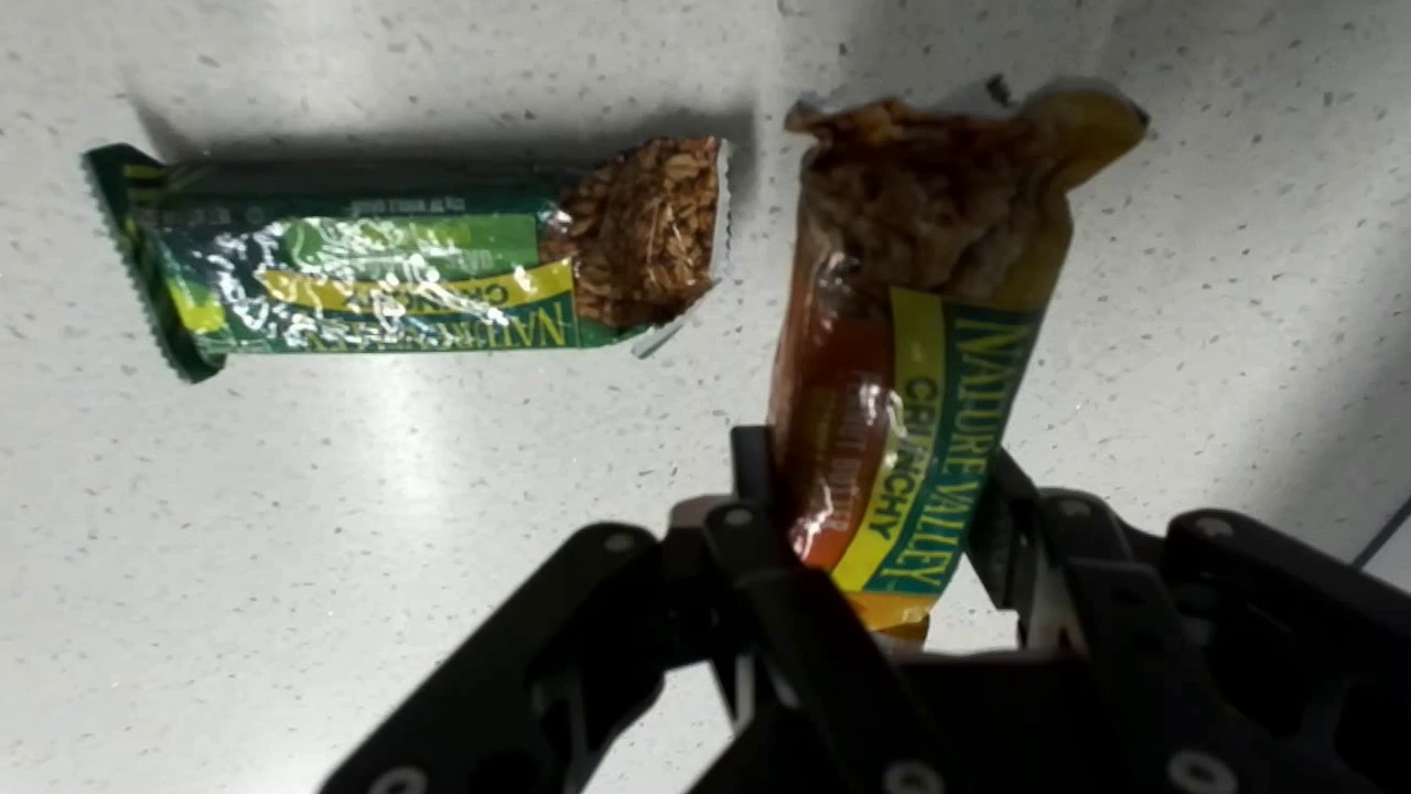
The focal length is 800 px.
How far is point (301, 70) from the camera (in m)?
0.169
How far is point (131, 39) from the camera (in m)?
0.162
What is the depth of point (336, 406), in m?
0.226
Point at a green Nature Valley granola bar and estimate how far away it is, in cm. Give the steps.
Location: (295, 257)
Opposite edges: (126, 263), (717, 257)
Span in the image = √((717 - 126)² + (263 - 257)²) = 591 px
Real span ≈ 12.9 cm
Depth = focal length · real span / span in the image = 800 · 12.9 / 591 = 17.5 cm
